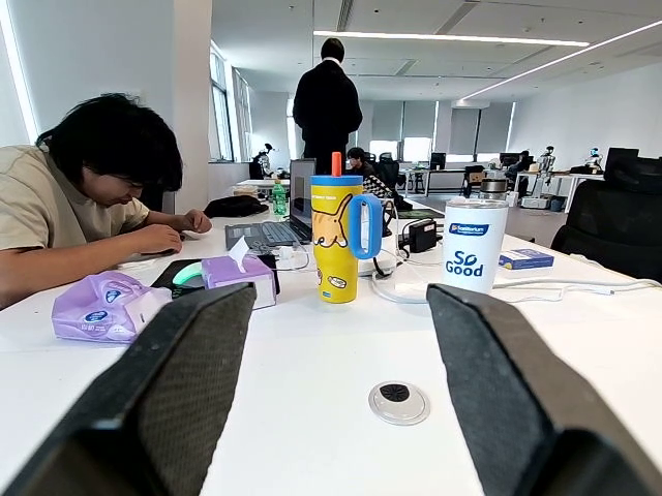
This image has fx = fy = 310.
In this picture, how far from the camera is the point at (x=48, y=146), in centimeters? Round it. 73 centimetres
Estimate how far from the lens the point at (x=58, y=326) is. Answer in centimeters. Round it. 42 centimetres
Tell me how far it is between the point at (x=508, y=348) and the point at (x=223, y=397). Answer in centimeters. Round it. 7 centimetres
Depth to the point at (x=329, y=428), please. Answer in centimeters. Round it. 28 centimetres
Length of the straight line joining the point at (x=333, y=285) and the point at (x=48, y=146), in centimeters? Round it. 77 centimetres
